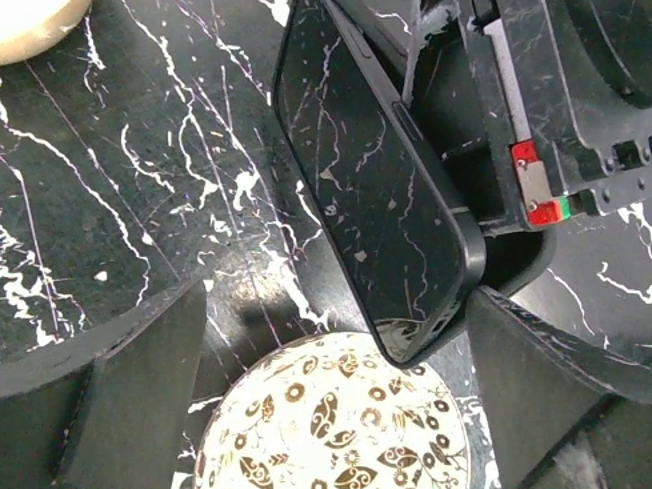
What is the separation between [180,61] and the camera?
0.878 feet

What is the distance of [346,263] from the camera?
0.196 meters

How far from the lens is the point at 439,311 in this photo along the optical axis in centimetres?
15.0

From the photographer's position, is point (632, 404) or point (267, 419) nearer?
point (632, 404)

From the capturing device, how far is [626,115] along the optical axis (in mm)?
117

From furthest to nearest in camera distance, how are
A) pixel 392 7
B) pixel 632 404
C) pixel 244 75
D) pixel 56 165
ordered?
pixel 392 7 > pixel 244 75 > pixel 56 165 > pixel 632 404

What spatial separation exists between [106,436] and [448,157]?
0.110 metres

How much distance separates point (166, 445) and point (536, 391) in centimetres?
7.9

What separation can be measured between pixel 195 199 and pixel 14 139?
0.285ft

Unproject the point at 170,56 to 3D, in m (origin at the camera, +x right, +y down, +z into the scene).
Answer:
(-0.080, -0.097, 0.266)

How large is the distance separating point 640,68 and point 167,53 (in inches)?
8.90

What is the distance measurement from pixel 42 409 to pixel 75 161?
21.1 centimetres

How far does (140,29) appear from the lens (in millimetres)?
264

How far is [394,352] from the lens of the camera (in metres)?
0.177

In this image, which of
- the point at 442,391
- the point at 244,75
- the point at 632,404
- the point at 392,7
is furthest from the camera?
the point at 392,7

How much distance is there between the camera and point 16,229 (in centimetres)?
24.3

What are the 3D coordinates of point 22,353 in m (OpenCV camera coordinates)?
(-0.137, 0.049, 0.240)

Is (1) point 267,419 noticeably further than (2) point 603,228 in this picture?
No

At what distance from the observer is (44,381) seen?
78 millimetres

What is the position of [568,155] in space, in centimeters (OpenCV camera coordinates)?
(5.3, -1.9, 11.0)

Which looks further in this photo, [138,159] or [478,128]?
[138,159]

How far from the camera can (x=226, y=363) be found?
0.261 meters

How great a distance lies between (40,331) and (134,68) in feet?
0.440
